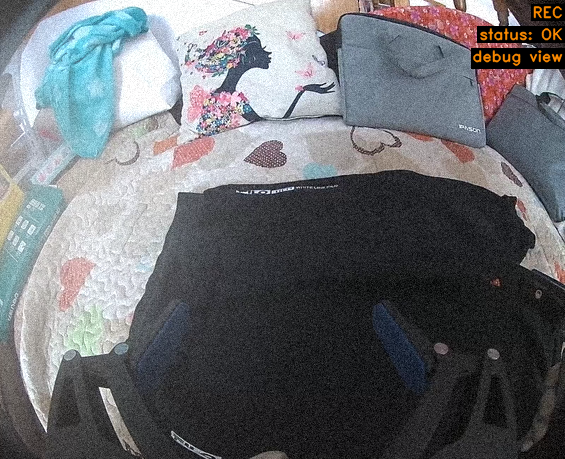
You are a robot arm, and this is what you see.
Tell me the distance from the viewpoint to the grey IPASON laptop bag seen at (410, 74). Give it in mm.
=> 296mm.
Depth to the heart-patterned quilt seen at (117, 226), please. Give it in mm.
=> 266mm.
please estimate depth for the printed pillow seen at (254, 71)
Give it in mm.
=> 331mm.
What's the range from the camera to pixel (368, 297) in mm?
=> 164mm.
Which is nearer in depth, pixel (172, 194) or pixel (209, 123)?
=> Pixel (172, 194).
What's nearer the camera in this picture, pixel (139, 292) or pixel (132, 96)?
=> Pixel (139, 292).
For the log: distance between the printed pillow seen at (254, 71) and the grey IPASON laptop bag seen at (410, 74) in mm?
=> 323mm.
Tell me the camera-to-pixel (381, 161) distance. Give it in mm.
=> 297mm.
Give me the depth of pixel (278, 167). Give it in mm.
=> 319mm.
